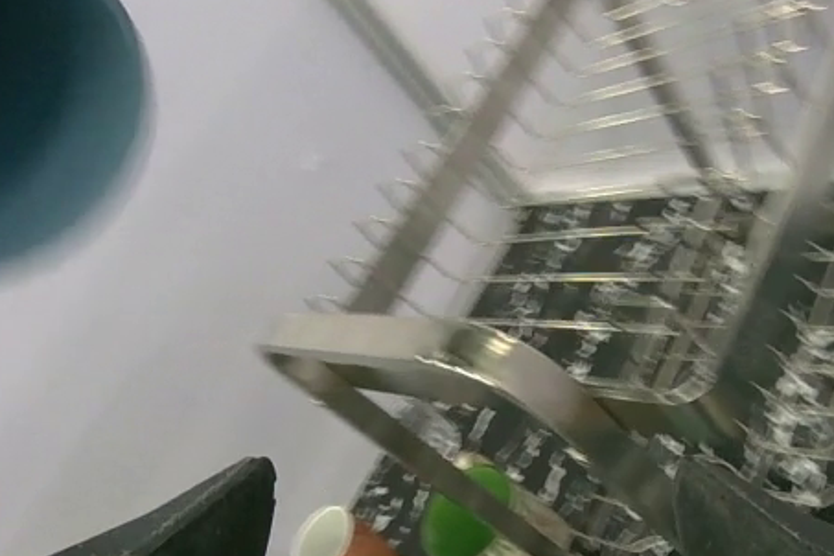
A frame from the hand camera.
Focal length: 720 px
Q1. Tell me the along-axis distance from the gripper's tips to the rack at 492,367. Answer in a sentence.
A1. Moving straight along its axis, the tool tip reaches the level of the rack at 492,367 after 80 mm.

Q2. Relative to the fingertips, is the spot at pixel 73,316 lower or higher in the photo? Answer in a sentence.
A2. The spot at pixel 73,316 is higher in the photo.

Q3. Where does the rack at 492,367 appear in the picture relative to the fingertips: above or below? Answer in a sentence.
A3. In the picture, the rack at 492,367 is above the fingertips.

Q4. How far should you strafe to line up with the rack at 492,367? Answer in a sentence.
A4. To be in line with the rack at 492,367, the fingertips should slide 6 mm to the right.

